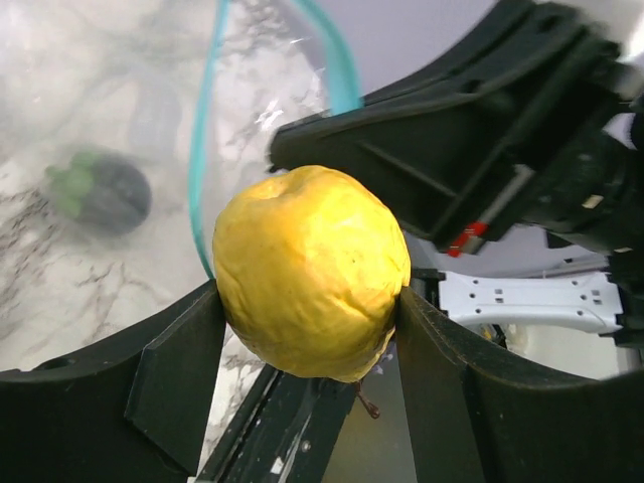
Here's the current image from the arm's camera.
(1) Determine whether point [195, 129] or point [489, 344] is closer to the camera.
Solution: Point [489, 344]
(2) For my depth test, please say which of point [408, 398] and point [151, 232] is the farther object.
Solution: Point [151, 232]
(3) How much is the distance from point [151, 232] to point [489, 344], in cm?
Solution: 35.3 cm
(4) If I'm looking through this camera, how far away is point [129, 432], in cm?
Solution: 7.5 cm
